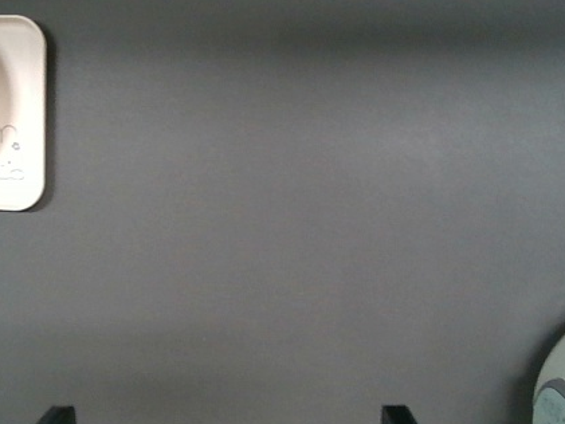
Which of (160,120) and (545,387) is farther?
(160,120)

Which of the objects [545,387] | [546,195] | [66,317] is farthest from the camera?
[66,317]

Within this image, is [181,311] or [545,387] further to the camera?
[181,311]

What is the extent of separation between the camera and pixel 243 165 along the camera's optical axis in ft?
1.914

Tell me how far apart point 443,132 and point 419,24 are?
11.6cm

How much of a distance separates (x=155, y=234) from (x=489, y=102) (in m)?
0.392

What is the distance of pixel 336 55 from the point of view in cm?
57.4

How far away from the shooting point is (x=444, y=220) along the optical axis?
1.878 ft

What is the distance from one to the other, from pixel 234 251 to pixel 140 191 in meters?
0.129

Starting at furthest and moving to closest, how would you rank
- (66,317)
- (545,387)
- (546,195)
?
(66,317) → (546,195) → (545,387)

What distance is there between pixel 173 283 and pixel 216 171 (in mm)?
139

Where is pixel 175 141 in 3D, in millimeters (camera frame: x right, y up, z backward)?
(-122, 79, -587)

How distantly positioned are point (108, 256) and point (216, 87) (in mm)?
232

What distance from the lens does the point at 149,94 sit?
0.587 meters

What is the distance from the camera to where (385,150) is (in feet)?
1.882

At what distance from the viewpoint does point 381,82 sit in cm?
57.2

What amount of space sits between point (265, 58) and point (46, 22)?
25.7 centimetres

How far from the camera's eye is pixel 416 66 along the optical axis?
0.569 m

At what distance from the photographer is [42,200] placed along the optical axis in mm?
599

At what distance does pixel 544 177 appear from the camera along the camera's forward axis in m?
0.565

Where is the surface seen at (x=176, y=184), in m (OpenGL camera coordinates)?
(-0.121, 0.031, -0.589)

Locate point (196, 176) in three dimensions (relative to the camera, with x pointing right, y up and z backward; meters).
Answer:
(-0.098, 0.040, -0.587)
